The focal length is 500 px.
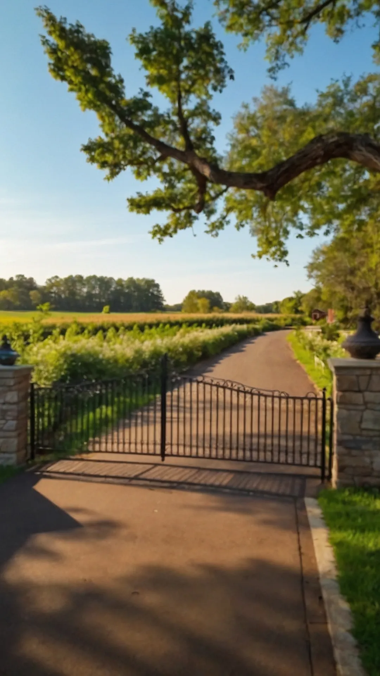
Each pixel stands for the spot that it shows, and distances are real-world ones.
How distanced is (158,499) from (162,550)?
4.43 feet

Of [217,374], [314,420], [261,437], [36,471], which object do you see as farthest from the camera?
[217,374]

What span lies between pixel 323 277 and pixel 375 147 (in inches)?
1205

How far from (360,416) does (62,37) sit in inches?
352

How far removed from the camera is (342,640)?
3227 mm

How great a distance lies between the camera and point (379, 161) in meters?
7.53

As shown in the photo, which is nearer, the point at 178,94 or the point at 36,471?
the point at 36,471

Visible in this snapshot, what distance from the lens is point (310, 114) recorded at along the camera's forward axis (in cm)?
1234

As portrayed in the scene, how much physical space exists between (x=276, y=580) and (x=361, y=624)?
0.82 meters

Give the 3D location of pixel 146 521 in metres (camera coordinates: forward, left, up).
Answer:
(5.25, 0.45, -1.92)

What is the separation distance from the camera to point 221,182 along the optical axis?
915 centimetres

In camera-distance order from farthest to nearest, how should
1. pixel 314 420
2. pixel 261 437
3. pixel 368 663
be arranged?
pixel 314 420, pixel 261 437, pixel 368 663

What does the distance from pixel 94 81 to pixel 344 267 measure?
1088 inches

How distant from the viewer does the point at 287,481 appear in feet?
21.8

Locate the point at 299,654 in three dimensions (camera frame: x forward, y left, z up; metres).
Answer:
(3.14, -0.69, -1.97)

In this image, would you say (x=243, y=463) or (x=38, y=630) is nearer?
(x=38, y=630)

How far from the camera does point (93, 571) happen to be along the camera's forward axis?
4168mm

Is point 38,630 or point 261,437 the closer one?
point 38,630

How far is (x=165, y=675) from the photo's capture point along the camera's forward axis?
2.95 metres

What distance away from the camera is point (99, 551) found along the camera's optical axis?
455cm

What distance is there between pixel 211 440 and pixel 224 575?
3.44 m

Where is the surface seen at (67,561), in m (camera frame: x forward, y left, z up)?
(4.35, 1.06, -1.93)

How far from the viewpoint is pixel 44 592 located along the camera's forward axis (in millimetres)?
3859
